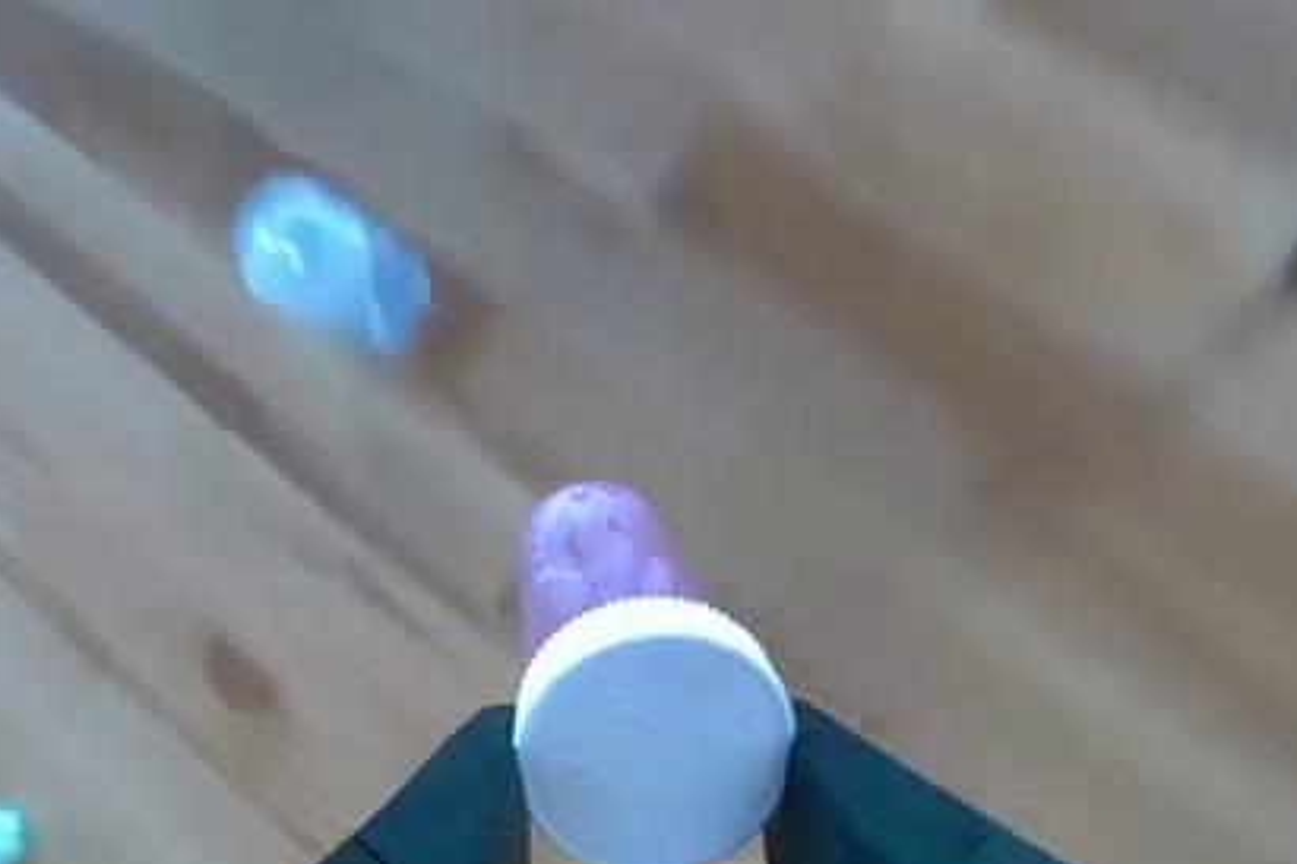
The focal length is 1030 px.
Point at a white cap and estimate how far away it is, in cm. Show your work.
Pixel: (653, 701)
Opposite edges: (514, 737), (792, 737)
Size in the image = 792 - 514 = 278 px
True size ≈ 2.6 cm
Depth = focal length · true size / size in the image = 1030 · 2.6 / 278 = 9.6 cm
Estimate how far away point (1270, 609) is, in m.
0.26
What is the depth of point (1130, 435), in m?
0.26
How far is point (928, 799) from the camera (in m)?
0.08
